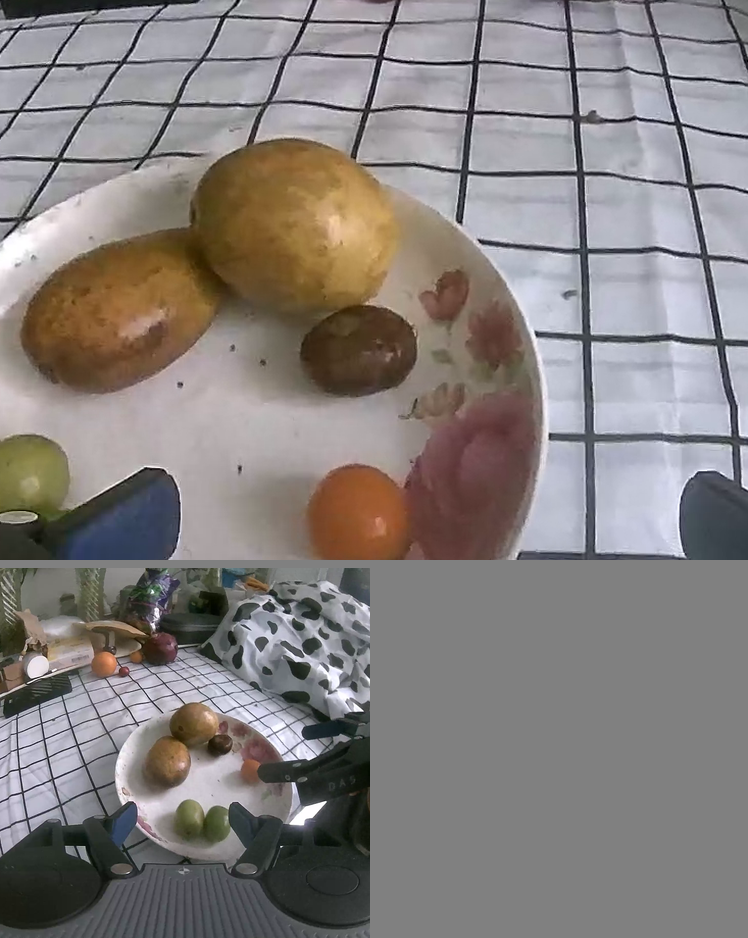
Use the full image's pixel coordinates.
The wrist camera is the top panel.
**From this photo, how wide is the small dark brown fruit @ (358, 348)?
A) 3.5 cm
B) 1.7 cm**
A) 3.5 cm

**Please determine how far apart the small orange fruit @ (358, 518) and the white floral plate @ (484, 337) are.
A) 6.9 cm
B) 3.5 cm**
A) 6.9 cm

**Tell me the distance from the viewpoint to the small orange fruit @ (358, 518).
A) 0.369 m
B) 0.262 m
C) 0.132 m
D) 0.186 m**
D) 0.186 m

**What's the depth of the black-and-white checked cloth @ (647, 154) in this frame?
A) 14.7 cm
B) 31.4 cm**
B) 31.4 cm

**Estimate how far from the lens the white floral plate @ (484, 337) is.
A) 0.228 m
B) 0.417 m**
A) 0.228 m

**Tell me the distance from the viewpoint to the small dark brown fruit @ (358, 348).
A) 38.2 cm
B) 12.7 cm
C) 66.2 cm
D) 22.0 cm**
D) 22.0 cm

